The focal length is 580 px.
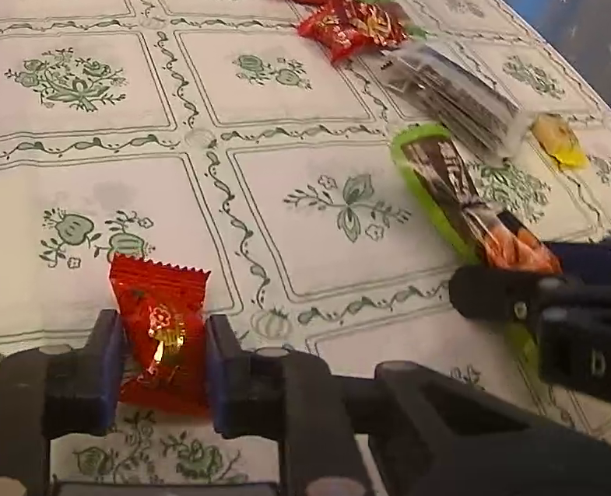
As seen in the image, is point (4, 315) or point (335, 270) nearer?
point (4, 315)

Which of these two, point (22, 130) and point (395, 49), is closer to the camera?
point (22, 130)

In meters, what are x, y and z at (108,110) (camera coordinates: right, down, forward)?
(-0.081, -0.057, 0.225)

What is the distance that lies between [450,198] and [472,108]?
0.084m

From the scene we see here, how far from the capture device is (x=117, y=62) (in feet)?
0.808

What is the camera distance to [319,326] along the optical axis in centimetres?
19.5

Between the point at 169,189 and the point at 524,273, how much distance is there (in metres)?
0.132

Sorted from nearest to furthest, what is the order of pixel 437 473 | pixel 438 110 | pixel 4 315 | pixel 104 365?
pixel 437 473 < pixel 104 365 < pixel 4 315 < pixel 438 110

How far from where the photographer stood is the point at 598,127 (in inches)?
14.15

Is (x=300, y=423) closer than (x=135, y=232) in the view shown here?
Yes

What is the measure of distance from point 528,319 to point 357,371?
0.059m

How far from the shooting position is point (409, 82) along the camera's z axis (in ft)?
0.961

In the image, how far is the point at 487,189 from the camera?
0.271 m

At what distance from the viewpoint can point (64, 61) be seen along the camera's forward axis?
0.772ft

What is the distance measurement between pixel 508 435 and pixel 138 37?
251mm

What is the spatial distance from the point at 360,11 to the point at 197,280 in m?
0.204

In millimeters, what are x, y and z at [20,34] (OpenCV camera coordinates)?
(-132, -101, 238)

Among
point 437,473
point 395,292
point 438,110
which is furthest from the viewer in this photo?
point 438,110

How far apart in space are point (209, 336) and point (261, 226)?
0.086 meters

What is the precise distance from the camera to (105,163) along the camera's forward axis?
20.7 cm

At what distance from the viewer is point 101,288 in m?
0.176

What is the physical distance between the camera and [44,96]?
0.218m

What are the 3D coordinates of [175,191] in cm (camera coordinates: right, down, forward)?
(-4.8, -2.1, 21.0)
